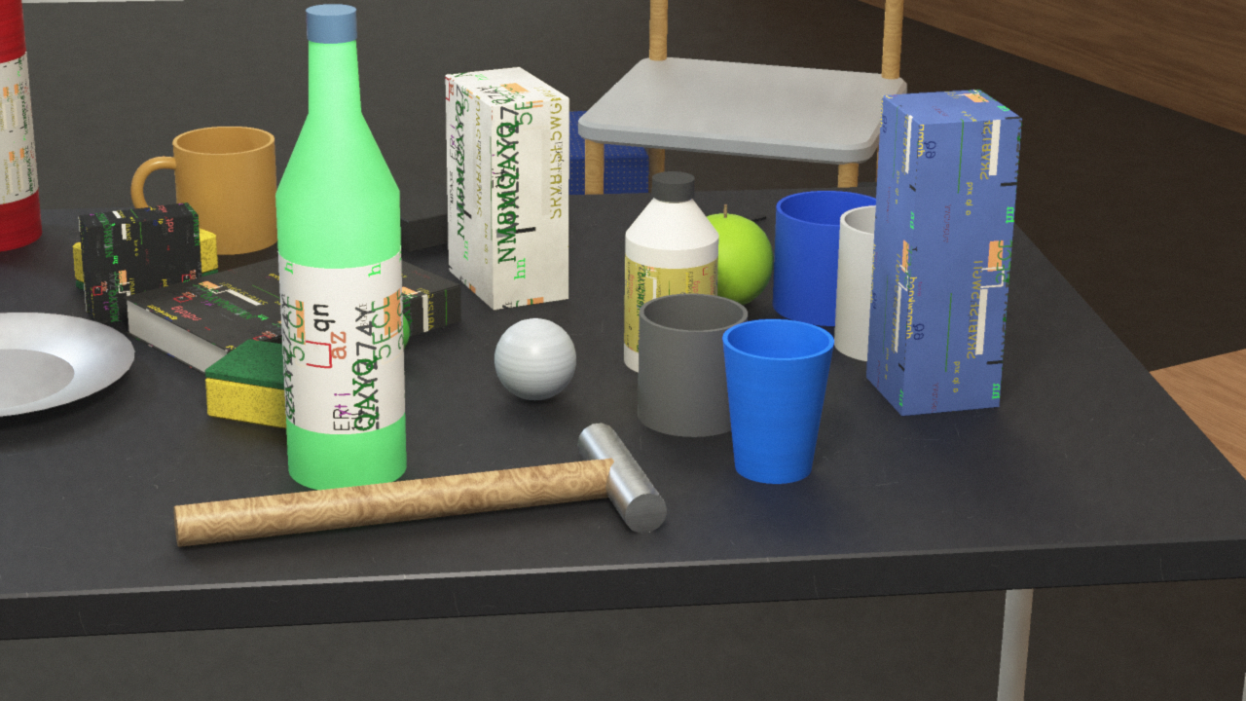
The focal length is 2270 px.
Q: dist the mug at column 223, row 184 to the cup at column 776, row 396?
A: 60 cm.
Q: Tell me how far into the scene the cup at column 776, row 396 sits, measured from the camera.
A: 142 cm.
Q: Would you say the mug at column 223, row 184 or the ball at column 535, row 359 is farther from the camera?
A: The mug.
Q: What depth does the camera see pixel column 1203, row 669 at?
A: 278 cm.
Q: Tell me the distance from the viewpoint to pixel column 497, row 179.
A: 170 cm.
